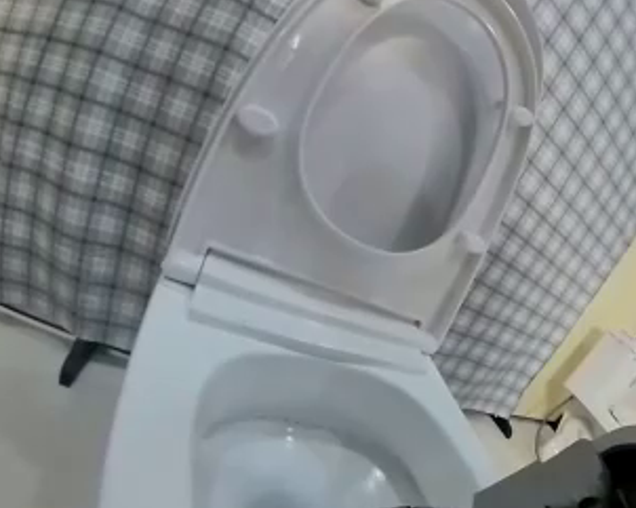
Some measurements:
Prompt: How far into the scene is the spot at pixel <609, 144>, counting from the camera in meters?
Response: Maybe 0.677 m.

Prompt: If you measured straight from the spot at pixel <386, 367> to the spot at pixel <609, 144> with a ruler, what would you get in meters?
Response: About 0.916 m, straight-line.

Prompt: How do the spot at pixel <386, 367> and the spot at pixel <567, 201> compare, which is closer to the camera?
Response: The spot at pixel <386, 367>, by the look of it.

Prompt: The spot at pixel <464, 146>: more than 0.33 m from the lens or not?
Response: yes

